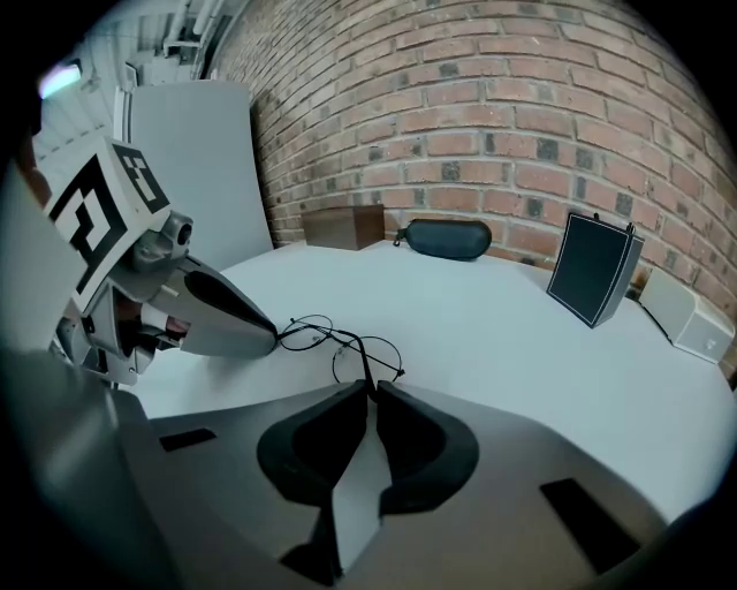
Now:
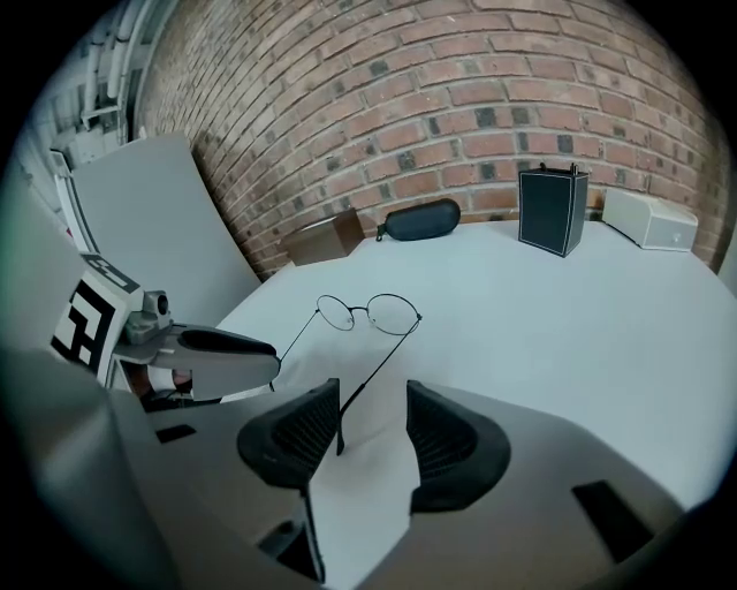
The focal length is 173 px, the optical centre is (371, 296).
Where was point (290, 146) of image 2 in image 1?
[340, 126]
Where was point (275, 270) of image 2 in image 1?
[290, 243]
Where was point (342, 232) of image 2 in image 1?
[360, 224]
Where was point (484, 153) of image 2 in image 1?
[535, 187]
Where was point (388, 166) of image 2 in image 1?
[430, 171]
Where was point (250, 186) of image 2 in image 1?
[293, 154]
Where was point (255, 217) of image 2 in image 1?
[288, 186]
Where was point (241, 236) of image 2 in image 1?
[270, 201]
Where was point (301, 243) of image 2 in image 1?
[316, 223]
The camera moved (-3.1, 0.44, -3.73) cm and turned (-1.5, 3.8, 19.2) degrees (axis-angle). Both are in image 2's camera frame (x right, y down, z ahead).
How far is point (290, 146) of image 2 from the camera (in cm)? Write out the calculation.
Match in image 1: (340, 126)
Lens distortion: too large to triangulate
Depth ≈ 38.2 cm
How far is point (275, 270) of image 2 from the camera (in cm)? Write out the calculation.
Match in image 1: (290, 243)
Lens distortion: too large to triangulate
Depth ≈ 78.0 cm
